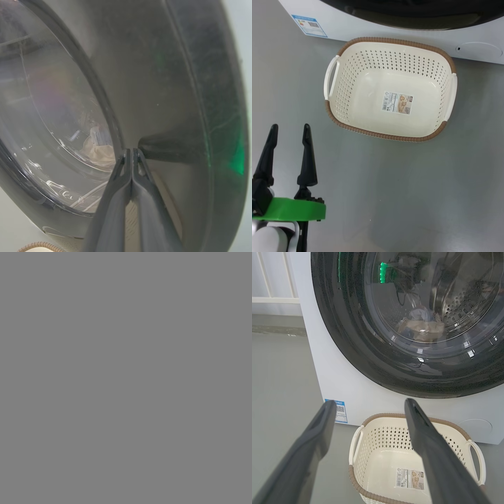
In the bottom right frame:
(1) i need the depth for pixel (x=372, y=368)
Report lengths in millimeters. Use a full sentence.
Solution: The distance between the lens and pixel (x=372, y=368) is 389 mm.
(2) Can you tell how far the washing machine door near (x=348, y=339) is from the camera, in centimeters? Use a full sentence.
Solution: In camera coordinates, the washing machine door near (x=348, y=339) has a depth of 35.8 cm.
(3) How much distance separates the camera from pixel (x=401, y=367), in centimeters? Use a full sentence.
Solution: The depth of pixel (x=401, y=367) is 38.4 cm.
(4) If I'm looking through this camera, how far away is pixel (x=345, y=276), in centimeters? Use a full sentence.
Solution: The camera sees pixel (x=345, y=276) at a depth of 30.0 cm.
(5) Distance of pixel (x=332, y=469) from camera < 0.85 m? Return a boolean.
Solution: True
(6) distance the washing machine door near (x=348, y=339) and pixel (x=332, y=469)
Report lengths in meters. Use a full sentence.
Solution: Measured point to point, the washing machine door near (x=348, y=339) and pixel (x=332, y=469) are 0.371 m apart.
